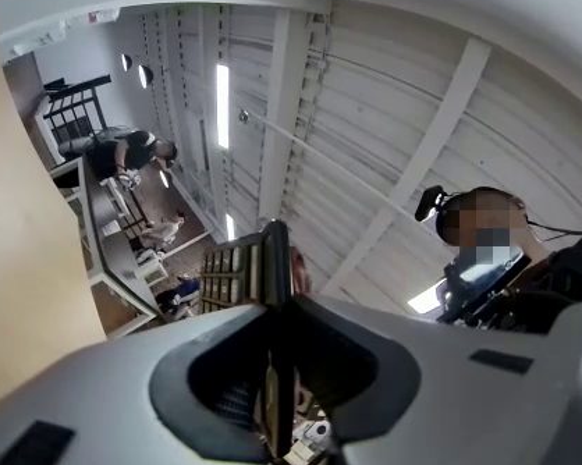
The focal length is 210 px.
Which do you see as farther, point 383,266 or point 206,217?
point 206,217

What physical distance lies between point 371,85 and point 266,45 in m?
1.542

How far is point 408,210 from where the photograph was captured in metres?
2.009

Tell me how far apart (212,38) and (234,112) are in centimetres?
136.3

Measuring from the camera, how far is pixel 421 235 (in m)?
2.063

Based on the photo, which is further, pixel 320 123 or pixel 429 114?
pixel 320 123

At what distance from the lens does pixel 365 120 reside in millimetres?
1842

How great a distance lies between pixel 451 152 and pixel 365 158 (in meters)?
0.875

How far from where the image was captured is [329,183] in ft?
8.724

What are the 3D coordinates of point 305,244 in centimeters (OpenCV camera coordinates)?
(26.7, 21.6, 379.8)

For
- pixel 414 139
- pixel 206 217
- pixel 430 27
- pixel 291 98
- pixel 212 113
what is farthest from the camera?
pixel 206 217

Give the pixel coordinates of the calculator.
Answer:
(247, 272)

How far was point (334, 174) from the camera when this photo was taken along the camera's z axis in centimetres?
251.9

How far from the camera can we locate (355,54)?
4.836ft

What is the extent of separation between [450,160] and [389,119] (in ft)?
2.184

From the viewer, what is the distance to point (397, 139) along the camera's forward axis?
5.690ft

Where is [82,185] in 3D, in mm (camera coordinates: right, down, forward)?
(-1337, -243, 956)

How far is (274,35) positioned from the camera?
152.4 cm
